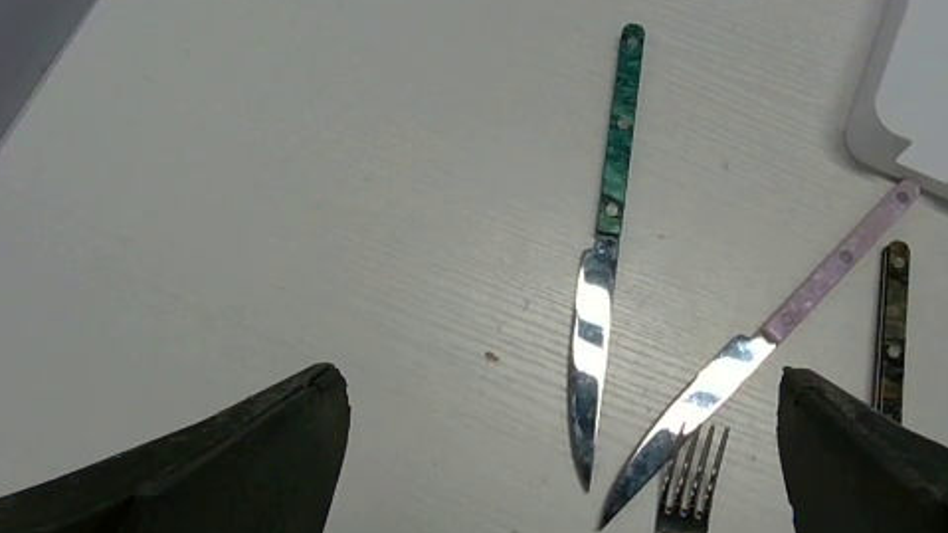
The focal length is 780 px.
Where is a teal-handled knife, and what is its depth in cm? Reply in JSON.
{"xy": [598, 264], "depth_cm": 37.5}
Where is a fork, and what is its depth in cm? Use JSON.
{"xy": [687, 492], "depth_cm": 35.5}
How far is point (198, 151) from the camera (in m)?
0.371
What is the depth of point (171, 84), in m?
0.377
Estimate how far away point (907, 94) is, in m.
0.409
